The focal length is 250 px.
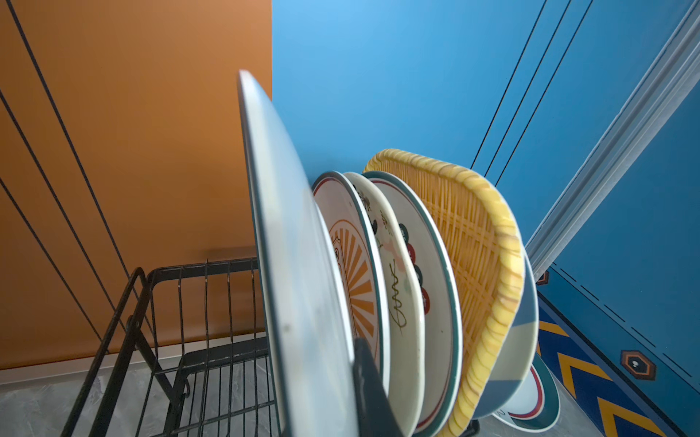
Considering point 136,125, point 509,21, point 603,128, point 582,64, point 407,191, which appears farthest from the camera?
point 603,128

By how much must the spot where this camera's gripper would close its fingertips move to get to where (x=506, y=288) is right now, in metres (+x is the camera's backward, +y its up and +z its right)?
(-0.035, 0.014, 0.087)

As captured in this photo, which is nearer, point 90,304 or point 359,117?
point 359,117

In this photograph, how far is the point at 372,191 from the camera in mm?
161

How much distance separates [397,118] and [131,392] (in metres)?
0.552

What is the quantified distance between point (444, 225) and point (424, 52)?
221 millimetres

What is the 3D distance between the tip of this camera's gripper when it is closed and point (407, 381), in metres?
0.057

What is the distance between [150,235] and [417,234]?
356 mm

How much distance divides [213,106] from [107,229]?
209 mm

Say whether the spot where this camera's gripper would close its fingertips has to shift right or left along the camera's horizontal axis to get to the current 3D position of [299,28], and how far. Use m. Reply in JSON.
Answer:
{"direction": "left", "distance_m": 0.045}

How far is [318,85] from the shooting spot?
0.286 m

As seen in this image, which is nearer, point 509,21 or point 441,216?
point 441,216

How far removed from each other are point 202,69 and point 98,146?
139 millimetres

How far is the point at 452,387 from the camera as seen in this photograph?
0.132 meters

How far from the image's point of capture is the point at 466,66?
318mm

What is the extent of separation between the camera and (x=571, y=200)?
499 millimetres

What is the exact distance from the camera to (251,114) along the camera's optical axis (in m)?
0.075

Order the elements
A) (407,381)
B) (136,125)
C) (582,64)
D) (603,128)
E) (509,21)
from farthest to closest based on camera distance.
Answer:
(603,128) → (582,64) → (509,21) → (136,125) → (407,381)

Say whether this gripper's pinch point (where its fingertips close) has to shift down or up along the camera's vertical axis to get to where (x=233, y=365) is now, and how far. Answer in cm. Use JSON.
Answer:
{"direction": "down", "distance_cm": 19.2}

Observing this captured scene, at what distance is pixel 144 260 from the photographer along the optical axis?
0.352 meters

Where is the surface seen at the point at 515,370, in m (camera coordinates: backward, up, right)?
(-0.155, -0.093, 0.110)

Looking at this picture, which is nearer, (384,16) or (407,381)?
(407,381)

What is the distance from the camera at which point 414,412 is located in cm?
12.6

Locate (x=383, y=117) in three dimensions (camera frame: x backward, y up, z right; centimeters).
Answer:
(-32.7, 11.9, 5.5)

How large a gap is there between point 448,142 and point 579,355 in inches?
20.65

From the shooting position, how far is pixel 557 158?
1.480 ft

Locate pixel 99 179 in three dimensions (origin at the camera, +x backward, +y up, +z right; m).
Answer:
(-0.282, 0.036, -0.280)
